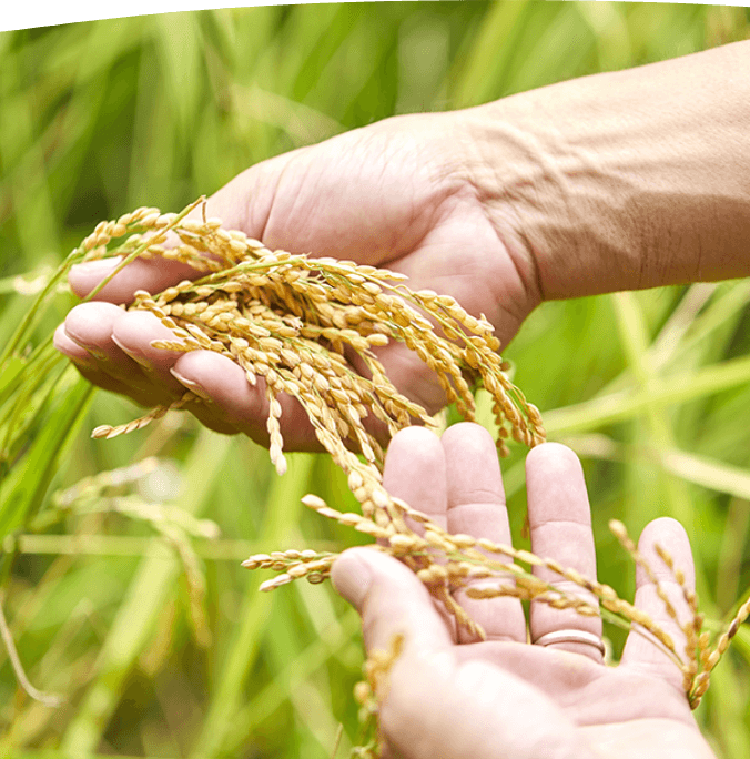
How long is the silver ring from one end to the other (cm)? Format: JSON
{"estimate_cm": 2.0}
